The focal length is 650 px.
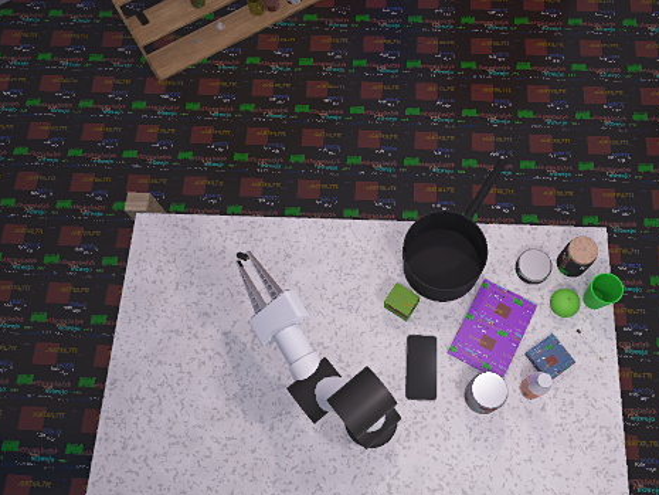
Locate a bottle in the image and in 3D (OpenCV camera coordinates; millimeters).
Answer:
[536, 385], at (447, 297, 1377)

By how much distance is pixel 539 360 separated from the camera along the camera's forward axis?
1.492m

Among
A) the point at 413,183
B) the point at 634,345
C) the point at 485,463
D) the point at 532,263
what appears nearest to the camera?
the point at 485,463

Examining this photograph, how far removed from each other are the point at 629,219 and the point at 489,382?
153.8 centimetres

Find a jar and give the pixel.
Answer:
[486,393]

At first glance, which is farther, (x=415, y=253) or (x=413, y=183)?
(x=413, y=183)

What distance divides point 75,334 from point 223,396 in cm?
130.9

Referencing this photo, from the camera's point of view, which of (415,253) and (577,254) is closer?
(577,254)

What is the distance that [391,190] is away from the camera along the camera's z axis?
271.4 centimetres

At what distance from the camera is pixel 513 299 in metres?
1.556

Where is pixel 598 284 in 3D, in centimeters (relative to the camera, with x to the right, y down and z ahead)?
(64.8, 8.9, 152.3)

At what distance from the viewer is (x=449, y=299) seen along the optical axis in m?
1.568

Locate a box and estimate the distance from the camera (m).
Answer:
(401, 301), 1.529 m

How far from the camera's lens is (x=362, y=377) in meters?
1.216

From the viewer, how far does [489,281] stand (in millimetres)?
1575

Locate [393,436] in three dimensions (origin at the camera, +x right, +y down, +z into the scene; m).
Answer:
(0.148, 0.435, 1.491)

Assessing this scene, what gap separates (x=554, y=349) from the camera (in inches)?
58.95

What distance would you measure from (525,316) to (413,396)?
332 mm

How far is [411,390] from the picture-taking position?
4.962ft

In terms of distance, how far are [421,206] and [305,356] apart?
4.842 ft
